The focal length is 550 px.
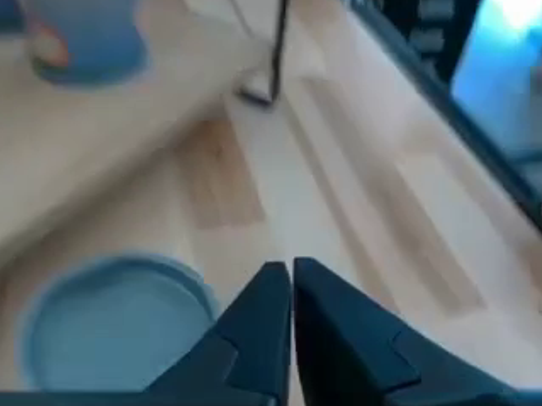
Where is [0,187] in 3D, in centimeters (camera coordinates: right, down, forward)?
(-11.6, -0.7, 22.9)

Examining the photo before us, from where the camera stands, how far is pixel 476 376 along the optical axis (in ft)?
0.210

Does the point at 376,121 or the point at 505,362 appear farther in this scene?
the point at 376,121

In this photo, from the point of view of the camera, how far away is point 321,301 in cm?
8.6

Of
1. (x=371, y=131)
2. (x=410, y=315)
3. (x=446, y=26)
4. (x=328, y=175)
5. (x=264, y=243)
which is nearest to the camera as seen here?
(x=410, y=315)

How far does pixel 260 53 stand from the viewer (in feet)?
1.077

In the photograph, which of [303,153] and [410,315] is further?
[303,153]

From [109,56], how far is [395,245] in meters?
0.177

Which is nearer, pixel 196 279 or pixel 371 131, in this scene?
pixel 196 279

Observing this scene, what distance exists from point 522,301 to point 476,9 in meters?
0.490

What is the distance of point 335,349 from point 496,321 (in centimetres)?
20.9

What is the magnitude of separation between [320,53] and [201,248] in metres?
0.213

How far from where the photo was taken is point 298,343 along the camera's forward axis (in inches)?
3.76

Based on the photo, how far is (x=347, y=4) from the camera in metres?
0.485

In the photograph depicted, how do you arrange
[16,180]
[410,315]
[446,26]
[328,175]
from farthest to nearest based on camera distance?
[446,26], [328,175], [410,315], [16,180]

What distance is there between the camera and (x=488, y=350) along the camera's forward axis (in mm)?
248

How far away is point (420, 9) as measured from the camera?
0.631 m

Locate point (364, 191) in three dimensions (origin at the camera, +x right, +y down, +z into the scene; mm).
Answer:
(52, -7, 314)

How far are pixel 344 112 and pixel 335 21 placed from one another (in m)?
0.132

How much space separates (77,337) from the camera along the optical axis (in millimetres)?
229

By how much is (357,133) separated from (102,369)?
0.694ft

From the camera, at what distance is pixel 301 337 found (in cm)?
9.4

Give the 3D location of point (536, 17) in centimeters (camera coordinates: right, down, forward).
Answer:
(109.5, -76.9, 231.9)
